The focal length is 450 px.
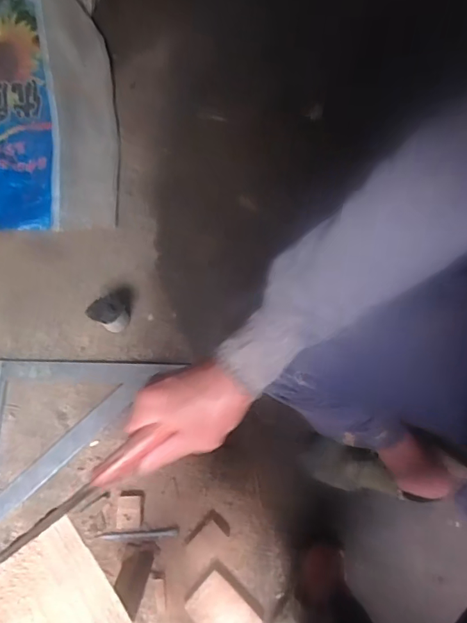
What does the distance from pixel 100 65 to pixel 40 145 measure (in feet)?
0.82

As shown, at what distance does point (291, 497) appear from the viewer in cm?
82.2

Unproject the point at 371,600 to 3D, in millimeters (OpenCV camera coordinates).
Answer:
(247, 517, 773)

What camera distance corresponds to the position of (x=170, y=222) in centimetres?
102.1

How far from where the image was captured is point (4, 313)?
37.30 inches

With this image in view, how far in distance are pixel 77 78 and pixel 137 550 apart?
1035mm

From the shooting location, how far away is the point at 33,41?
3.536 ft

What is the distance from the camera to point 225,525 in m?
0.81

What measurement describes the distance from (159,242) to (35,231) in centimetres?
27.1

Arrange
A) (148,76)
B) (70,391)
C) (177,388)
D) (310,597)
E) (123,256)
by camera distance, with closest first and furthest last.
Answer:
(177,388)
(310,597)
(70,391)
(123,256)
(148,76)

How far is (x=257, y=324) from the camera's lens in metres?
0.37

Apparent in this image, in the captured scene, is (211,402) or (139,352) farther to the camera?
(139,352)

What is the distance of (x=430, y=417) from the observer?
0.51 meters

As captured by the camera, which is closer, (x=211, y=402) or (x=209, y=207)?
(x=211, y=402)

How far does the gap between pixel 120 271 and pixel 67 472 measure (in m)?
0.43

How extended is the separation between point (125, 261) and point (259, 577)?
0.69m

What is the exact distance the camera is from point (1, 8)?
1092 mm

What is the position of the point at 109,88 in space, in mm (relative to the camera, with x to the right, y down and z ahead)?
(-295, -531, 1093)

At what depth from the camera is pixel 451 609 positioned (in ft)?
2.45

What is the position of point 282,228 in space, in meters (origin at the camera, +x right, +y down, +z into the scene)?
(0.106, -0.180, 0.981)

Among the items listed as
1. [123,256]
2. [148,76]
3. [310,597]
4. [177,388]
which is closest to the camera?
[177,388]

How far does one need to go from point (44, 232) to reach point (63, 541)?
29.82 inches

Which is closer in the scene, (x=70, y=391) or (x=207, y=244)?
(x=70, y=391)
